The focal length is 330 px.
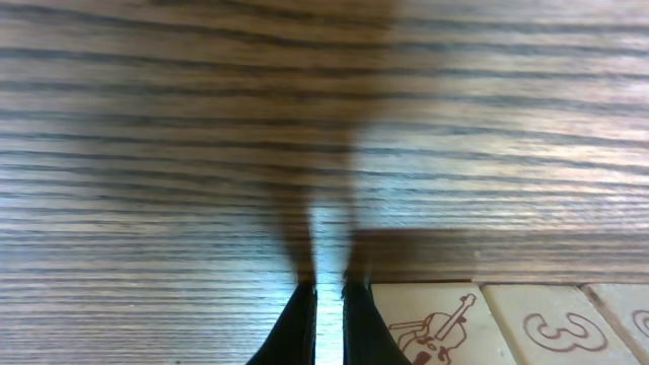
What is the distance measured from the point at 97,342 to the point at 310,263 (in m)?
0.080

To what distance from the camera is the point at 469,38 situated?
0.192 ft

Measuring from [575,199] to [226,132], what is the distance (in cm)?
8.3

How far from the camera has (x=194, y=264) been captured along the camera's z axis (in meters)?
0.089

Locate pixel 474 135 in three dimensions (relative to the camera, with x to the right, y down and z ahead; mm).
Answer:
(31, -10, 69)

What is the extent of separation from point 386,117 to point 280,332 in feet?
0.158

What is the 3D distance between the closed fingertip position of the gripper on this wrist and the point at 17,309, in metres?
0.091

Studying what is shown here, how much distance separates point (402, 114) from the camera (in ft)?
0.217

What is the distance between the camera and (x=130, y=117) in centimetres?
6.5

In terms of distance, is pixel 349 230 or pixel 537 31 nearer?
pixel 537 31

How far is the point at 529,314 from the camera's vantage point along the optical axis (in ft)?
0.289

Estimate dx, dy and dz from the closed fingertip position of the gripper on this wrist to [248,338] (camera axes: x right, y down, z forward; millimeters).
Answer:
(-24, 18, 14)

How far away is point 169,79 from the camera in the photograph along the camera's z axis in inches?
2.41

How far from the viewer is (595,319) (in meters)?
0.087

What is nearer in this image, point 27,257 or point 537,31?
point 537,31

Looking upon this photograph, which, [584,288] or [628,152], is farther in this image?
[584,288]

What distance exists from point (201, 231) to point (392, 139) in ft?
0.170

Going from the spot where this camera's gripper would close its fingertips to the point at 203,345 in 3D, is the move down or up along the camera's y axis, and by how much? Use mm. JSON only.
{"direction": "down", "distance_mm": 21}

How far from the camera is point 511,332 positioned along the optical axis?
83 mm

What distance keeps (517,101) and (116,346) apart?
0.137 meters

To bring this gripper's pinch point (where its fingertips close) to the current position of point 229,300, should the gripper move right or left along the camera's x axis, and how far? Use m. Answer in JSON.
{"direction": "left", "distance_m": 0.027}

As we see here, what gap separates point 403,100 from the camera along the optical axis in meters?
0.065

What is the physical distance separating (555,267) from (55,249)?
0.446 feet

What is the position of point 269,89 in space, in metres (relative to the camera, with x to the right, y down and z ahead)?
(-0.011, -0.018, 0.063)

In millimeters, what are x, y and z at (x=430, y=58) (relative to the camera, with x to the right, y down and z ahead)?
(19, -23, 60)
